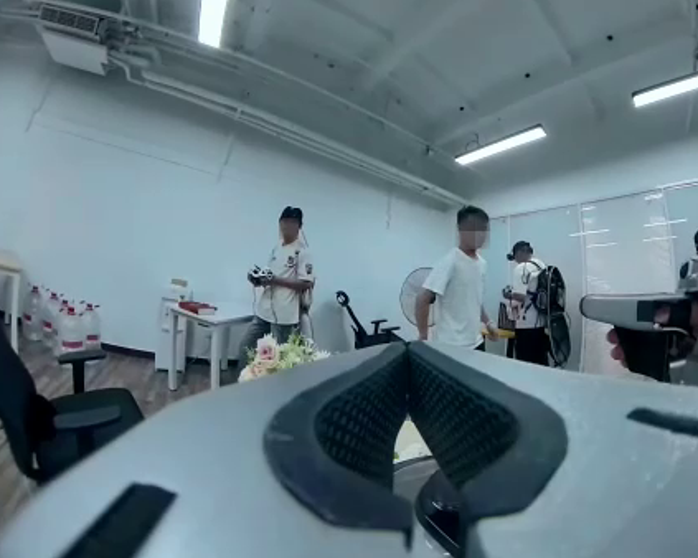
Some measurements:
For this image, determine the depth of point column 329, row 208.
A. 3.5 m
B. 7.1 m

A.

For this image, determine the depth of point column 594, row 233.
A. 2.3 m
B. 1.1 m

A.

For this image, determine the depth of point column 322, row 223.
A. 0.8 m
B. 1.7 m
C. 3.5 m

C.

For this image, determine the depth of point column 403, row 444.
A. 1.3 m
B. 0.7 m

B.

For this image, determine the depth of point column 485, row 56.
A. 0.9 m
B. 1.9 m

B.

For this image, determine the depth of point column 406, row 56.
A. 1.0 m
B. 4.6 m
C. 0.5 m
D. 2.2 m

D.

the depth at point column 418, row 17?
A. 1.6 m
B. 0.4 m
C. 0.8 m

A.

